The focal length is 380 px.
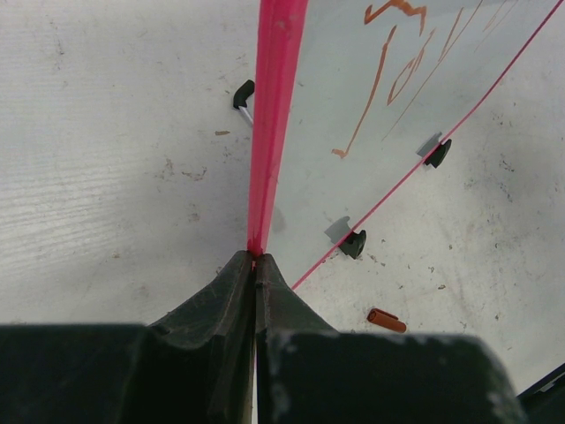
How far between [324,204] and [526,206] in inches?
11.97

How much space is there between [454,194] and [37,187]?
396mm

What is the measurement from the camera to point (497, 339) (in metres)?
0.44

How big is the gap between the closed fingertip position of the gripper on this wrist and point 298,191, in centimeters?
19.3

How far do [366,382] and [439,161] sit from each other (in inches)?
16.17

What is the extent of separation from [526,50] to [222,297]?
23.33 inches

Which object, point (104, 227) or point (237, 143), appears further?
point (237, 143)

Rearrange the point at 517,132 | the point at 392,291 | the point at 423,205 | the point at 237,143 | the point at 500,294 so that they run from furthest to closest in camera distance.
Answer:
the point at 517,132 → the point at 500,294 → the point at 423,205 → the point at 392,291 → the point at 237,143

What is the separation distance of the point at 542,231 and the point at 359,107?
0.31m

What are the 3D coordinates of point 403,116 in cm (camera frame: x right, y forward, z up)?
(12.8, 40.9, 10.1)

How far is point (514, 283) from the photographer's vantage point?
1.525ft

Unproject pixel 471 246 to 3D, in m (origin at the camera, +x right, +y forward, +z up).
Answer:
(0.213, 0.435, -0.039)

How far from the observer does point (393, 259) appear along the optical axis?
380 millimetres

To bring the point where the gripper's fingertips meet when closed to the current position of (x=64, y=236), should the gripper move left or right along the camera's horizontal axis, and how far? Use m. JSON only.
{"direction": "left", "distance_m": 0.135}

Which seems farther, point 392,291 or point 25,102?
point 392,291

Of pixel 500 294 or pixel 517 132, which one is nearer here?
pixel 500 294

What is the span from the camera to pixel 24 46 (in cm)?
24.7

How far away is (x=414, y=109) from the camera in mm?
418

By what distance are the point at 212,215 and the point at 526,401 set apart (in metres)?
0.44

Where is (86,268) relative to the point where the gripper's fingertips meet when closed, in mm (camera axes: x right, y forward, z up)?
(-123, 105, -19)

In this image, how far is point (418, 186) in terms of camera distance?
0.40 meters

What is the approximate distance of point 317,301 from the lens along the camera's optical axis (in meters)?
0.34

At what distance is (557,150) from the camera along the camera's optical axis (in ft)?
1.75

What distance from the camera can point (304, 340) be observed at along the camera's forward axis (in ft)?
0.11

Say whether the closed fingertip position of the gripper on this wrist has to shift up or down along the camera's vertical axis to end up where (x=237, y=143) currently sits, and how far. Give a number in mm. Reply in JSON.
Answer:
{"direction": "up", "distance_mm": 75}

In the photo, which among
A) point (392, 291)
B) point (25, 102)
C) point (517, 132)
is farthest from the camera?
point (517, 132)

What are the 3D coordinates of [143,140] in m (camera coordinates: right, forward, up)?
(-0.102, 0.278, 0.052)
